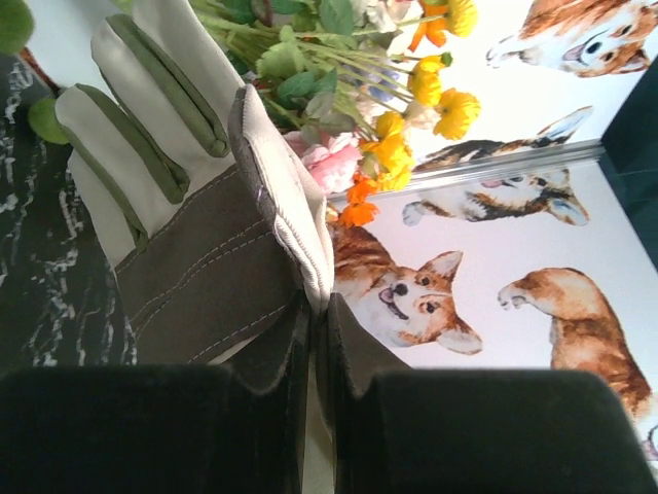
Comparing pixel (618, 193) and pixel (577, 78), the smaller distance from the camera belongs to pixel (577, 78).
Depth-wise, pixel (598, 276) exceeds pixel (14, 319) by 34.5 centimeters.
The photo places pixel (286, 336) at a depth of 9.9 centimeters.
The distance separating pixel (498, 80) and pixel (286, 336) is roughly 73.8 centimeters.
